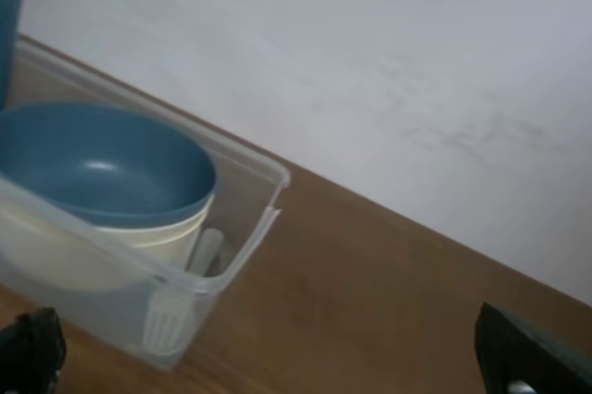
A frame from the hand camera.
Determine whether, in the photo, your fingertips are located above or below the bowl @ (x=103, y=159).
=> below
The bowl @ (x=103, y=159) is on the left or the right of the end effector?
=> left
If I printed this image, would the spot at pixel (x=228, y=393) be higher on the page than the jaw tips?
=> no
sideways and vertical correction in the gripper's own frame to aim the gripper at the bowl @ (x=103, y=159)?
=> left 14.6cm and down 6.6cm
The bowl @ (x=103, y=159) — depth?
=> 37.4cm
